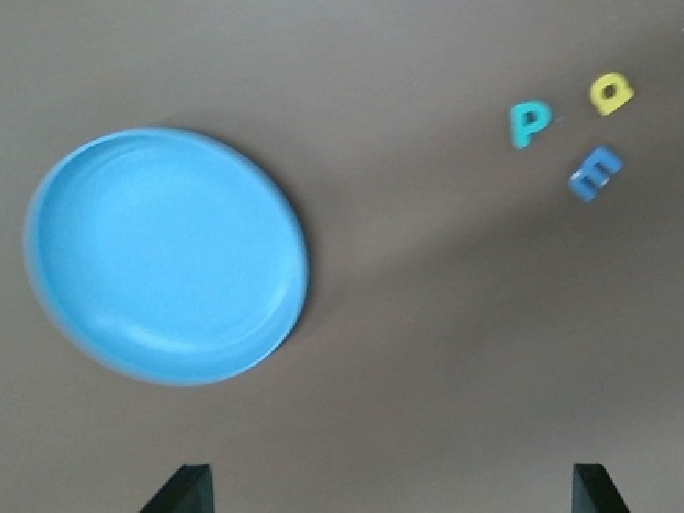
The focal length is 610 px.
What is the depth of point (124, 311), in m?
0.469
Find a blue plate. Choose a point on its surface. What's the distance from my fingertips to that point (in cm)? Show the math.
Where the fingertips would meet: pixel (395, 478), depth ~ 16.4 cm
Blue plate: pixel (165, 248), depth ~ 45.6 cm
Ahead = object depth - fingertip depth = 45.6 - 16.4 = 29.2 cm
Right of the fingertips ~ -19.1 cm
Down from the fingertips ~ -6.2 cm
Distance = sqrt(ahead**2 + right**2 + down**2) = sqrt(29.2**2 + (-19.1)**2 + (-6.2)**2) = 35.4 cm
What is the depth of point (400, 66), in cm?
42.4
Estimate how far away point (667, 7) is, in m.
0.416
